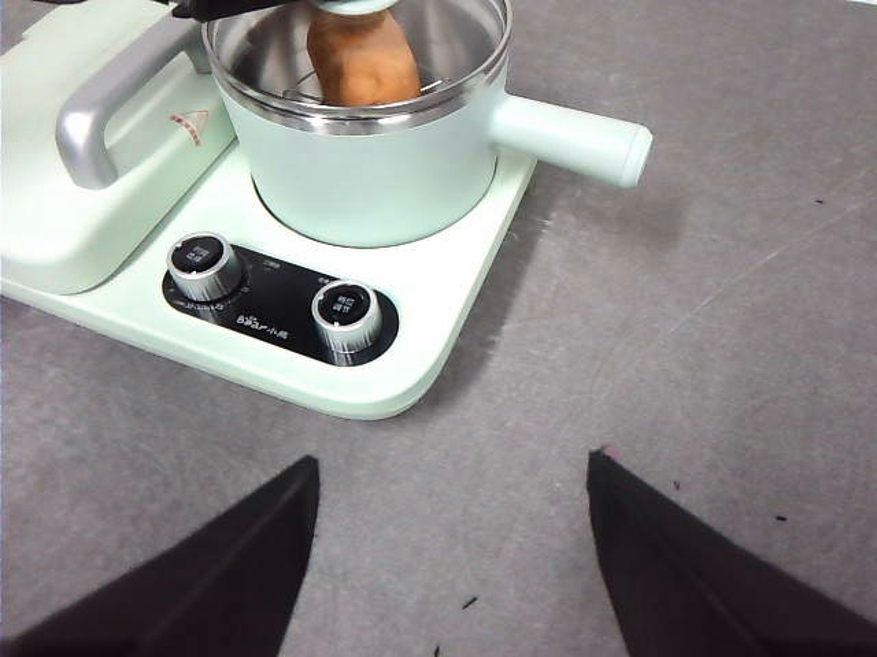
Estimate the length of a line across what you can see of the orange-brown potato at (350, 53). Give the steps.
Physical size ≈ 5.9 cm
Endpoints: (309, 53), (413, 53)
Size in pixels = 413 - 309 = 104 px
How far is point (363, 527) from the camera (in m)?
0.321
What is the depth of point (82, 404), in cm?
36.1
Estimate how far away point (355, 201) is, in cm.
32.3
